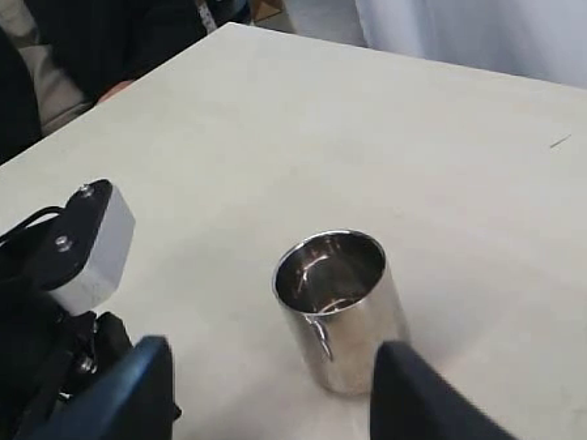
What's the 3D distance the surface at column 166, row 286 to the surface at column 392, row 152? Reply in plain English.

The distance from the surface at column 166, row 286 to the surface at column 392, row 152 is 8.8 inches.

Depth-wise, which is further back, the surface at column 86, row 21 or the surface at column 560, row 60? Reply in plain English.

Between the surface at column 86, row 21 and the surface at column 560, row 60, the more distant from the lens is the surface at column 86, row 21.

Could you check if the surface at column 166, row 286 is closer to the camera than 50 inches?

yep

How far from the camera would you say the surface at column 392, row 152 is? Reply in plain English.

In camera coordinates, the surface at column 392, row 152 has a depth of 22.1 inches.

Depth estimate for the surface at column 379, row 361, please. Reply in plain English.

From the lens, the surface at column 379, row 361 is about 4.4 inches away.

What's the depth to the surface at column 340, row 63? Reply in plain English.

Looking through the camera, the surface at column 340, row 63 is about 28.1 inches away.

